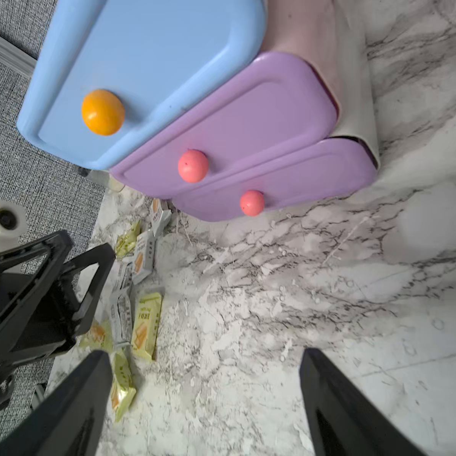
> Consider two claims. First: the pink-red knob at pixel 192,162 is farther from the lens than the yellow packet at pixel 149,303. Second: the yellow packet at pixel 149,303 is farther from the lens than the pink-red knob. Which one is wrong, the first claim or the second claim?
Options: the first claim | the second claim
the first claim
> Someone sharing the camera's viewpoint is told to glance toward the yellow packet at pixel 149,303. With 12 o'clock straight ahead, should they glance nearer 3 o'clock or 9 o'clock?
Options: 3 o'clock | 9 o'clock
9 o'clock
